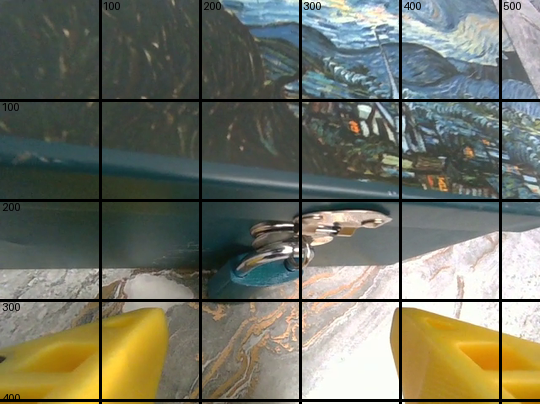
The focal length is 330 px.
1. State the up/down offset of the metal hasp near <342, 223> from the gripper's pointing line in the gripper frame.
Move 3.8 cm up.
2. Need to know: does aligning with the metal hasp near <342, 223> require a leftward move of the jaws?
Nope
